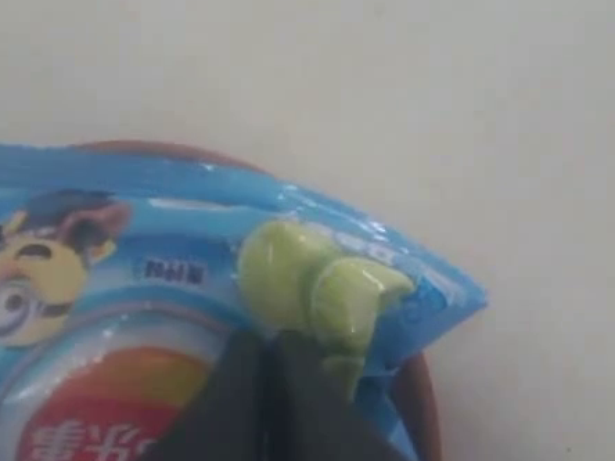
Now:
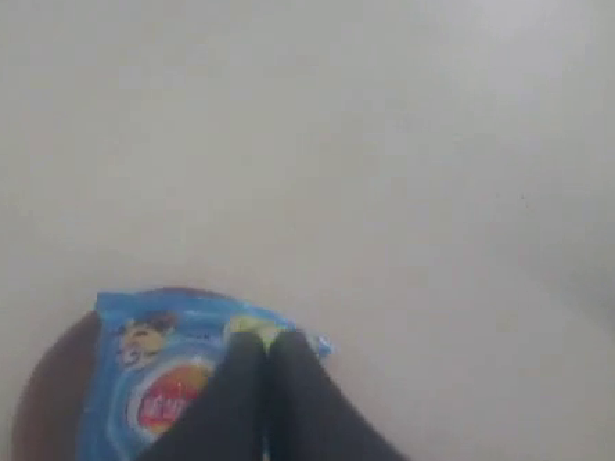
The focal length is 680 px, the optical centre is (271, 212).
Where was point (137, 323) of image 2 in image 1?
[31, 222]
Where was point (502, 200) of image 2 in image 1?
out of view
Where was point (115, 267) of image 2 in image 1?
[33, 94]
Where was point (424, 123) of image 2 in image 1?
out of view
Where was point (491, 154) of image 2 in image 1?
out of view
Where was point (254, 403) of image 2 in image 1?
on the gripper
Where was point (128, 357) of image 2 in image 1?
out of view
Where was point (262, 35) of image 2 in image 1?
out of view
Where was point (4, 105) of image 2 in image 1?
out of view
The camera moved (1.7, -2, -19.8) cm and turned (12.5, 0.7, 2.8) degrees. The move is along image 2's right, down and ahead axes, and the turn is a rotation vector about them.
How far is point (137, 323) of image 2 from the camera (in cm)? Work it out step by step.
Same point in image 1: (31, 222)
Lens distortion: small
Without the rotation = (31, 222) rotated by (-12.5, -0.7, -2.8) degrees = (19, 386)
Disparity in x = 19 - 137 = -118 px
Pixels from centre = 19 - 271 = -252 px
Depth = (focal length * move right - pixels from centre * move ahead) / disparity = (680 * 1.7 - (-252) * (-19.8)) / (-118) = (1156 - 4989.6) / (-118) = -3833.6 / (-118) = 32.5 cm
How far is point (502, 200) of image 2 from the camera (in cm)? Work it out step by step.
Same point in image 1: out of view, so can't triangulate
Depth ≈ 44.5 cm
